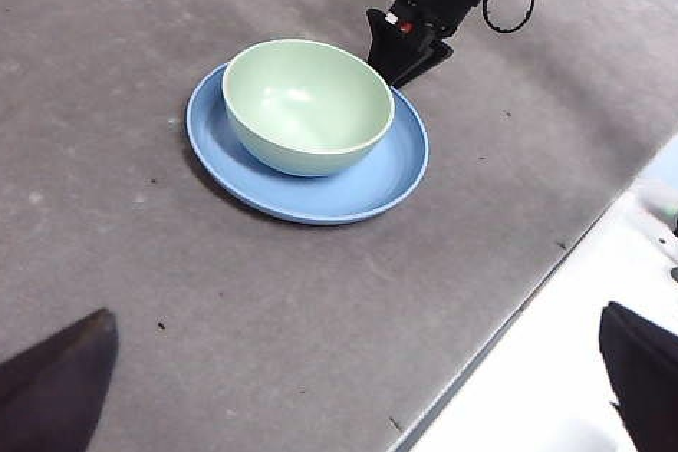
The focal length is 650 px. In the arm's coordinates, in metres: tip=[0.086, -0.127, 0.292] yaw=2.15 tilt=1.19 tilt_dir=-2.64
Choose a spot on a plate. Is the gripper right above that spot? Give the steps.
Plate: pixel (323, 198)
Going straight down, the gripper lands: below the picture
Offset right in the picture ≈ 0.019 m
Offset up in the picture ≈ 0.287 m
Picture right, in the arm's axes = (cos(yaw), sin(yaw)) = (cos(2.15), sin(2.15)) = (-0.547, 0.837)
Picture up, in the arm's axes = (-sin(yaw), cos(yaw)) = (-0.837, -0.547)
Move = offset right * picture right + offset up * picture up = 0.019 * (-0.547, 0.837) + 0.287 * (-0.837, -0.547) = (-0.251, -0.141) m
New position = tip + move = (0.086, -0.127) + (-0.251, -0.141) = (-0.165, -0.268) m
Distance to move = sqrt((-0.251)^2 + (-0.141)^2) = 0.288 m
Lined up (within 0.02 m)? 0.288 >= 0.02, so no
